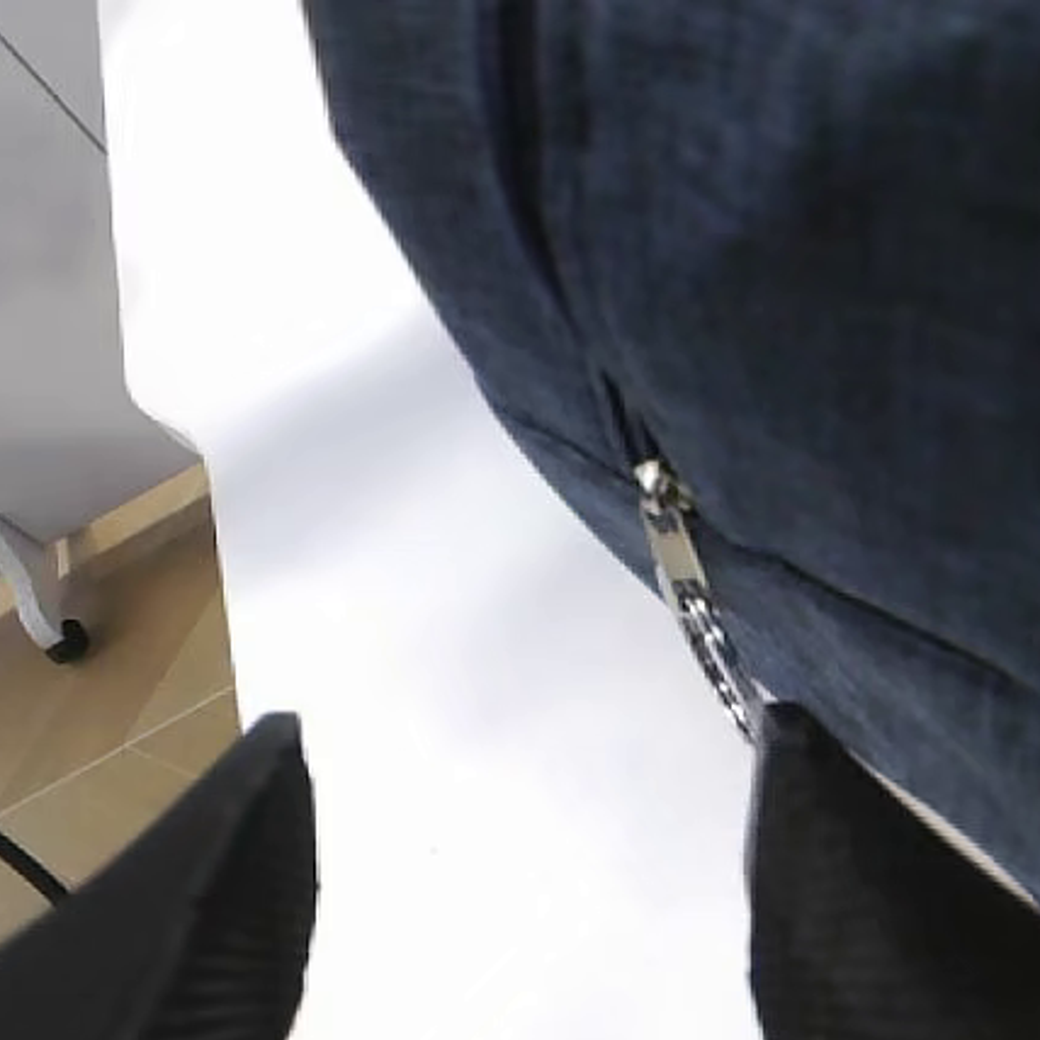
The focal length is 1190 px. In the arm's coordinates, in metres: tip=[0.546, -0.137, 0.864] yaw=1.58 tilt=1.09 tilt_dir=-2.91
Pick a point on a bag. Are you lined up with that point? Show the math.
Bag: pixel (914, 295)
Spot straight below the gripper: (770, 1022)
Gap right in the picture ≈ 0.047 m
Gap up in the picture ≈ 0.006 m
Picture right, in the arm's axes = (cos(yaw), sin(yaw)) = (cos(1.58), sin(1.58)) = (-0.009, 1.000)
Picture up, in the arm's axes = (-sin(yaw), cos(yaw)) = (-1.000, -0.009)
Move = gap right · picture right + gap up · picture up = 0.047 · (-0.009, 1.000) + 0.006 · (-1.000, -0.009) = (-0.006, 0.047) m
Target = tip + move = (0.546, -0.137) + (-0.006, 0.047) = (0.540, -0.090) m
Distance to move = √((-0.006)² + 0.047²) = 0.047 m
Lined up (within 0.02 m)? 0.047 ≥ 0.02, so no
